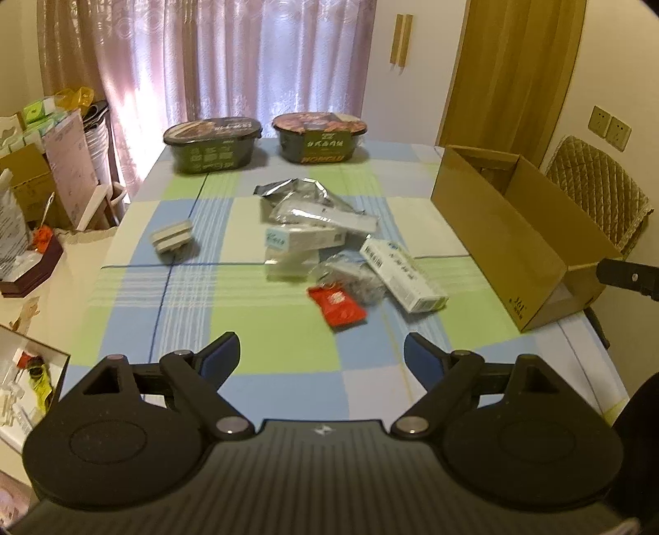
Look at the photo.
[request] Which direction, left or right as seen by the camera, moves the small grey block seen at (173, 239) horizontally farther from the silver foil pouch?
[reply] left
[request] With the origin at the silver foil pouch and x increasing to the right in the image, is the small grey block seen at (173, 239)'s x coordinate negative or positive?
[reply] negative
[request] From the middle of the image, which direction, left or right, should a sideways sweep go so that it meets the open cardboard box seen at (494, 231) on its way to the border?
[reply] right
